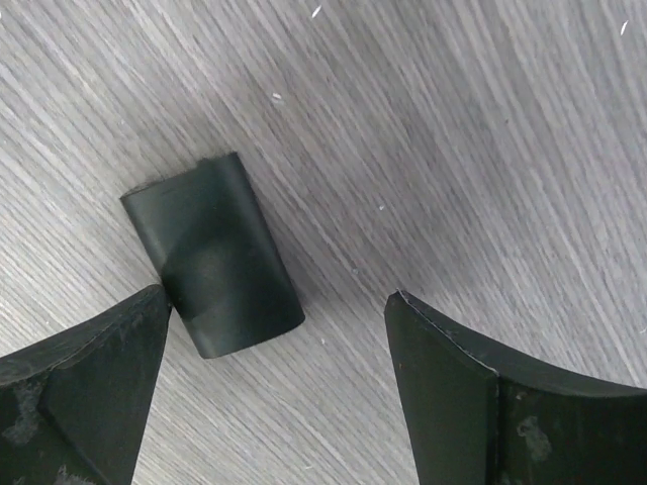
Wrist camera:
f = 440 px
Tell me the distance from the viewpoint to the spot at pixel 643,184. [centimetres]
15.4 centimetres.
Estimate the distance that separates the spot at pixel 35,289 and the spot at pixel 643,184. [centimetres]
Close to 20.8 centimetres.
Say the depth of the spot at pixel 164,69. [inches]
The camera is 4.7 inches from the spot at pixel 164,69.
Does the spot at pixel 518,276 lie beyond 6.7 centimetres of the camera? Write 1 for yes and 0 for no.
1
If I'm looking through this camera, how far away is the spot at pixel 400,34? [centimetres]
Approximately 12.5 centimetres.
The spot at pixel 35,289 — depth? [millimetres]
About 141 millimetres from the camera.
